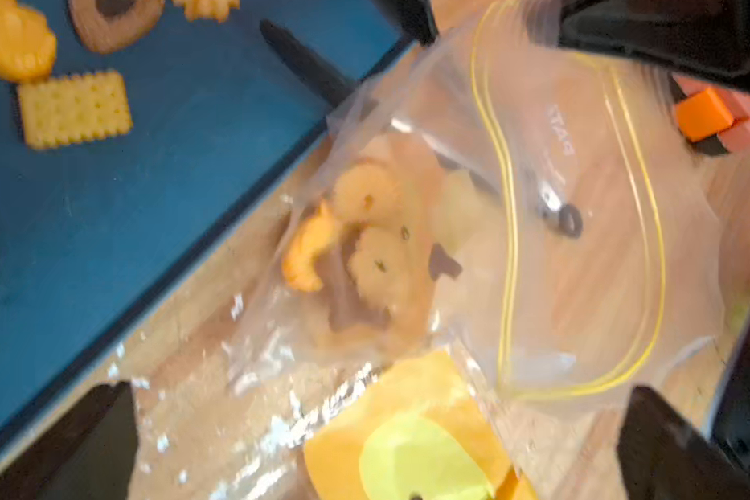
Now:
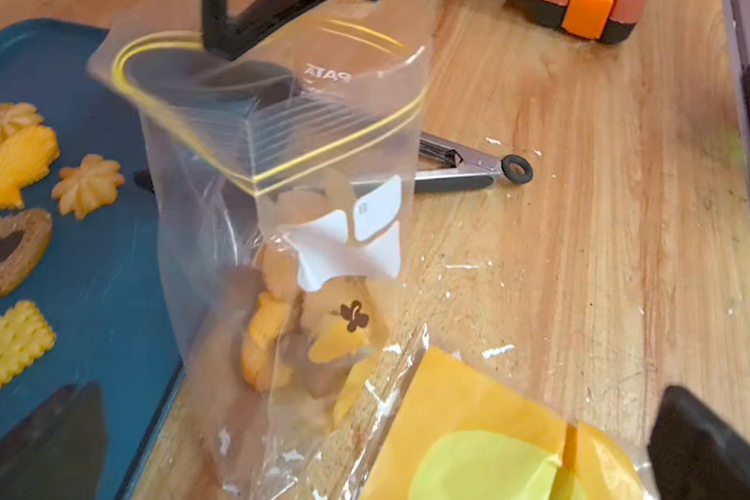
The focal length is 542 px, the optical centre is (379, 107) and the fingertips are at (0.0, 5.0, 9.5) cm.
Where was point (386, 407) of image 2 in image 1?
[374, 362]
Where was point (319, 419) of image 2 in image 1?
[321, 335]
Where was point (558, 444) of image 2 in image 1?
[497, 478]
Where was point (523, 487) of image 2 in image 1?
[455, 493]
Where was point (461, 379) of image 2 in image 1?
[444, 376]
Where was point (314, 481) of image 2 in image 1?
[295, 383]
